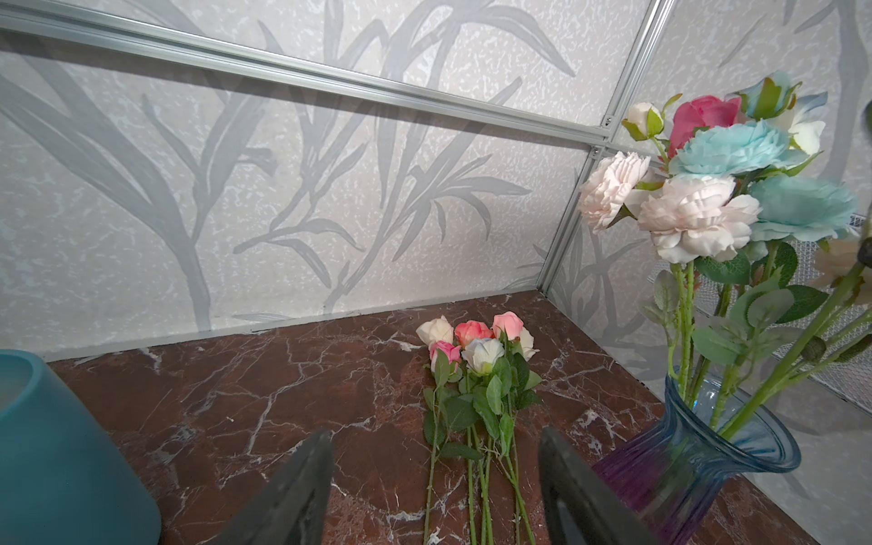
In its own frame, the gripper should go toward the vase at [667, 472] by 234 mm right and 215 mm down.
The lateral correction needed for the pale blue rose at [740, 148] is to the right.
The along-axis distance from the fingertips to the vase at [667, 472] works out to 123 mm.
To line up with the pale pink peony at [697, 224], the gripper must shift right.
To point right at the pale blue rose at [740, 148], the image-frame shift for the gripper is up.
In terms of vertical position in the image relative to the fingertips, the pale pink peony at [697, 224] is further up.
